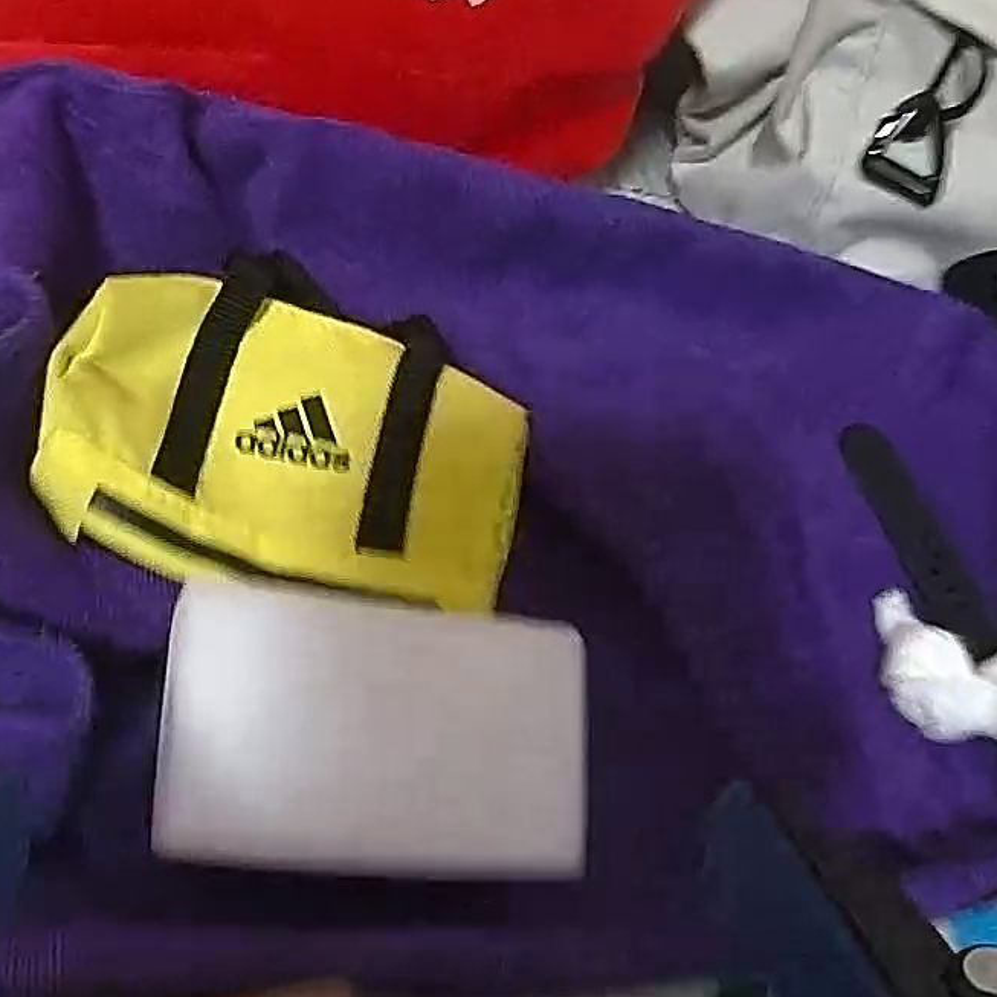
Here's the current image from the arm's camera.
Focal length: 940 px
When the purple towel and the white foam block are compared by distance to the camera, the closer is the white foam block.
The true width of the white foam block is 5.0 centimeters.
The Euclidean distance from the purple towel at pixel (687, 373) to the white foam block at pixel (330, 730) measures 18.1 centimeters.
